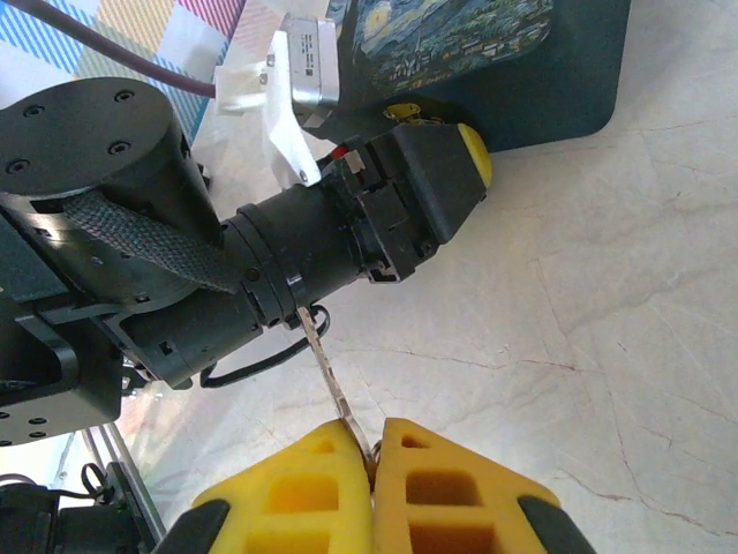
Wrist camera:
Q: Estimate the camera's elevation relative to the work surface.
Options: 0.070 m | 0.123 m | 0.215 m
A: 0.215 m
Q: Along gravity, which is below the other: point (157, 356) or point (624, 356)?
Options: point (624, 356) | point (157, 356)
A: point (624, 356)
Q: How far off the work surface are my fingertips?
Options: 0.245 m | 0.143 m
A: 0.143 m
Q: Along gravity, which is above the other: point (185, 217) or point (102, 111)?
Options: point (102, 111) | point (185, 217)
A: point (102, 111)
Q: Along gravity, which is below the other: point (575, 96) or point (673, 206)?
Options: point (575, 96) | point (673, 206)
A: point (673, 206)
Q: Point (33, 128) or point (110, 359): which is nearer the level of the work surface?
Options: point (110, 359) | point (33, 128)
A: point (110, 359)
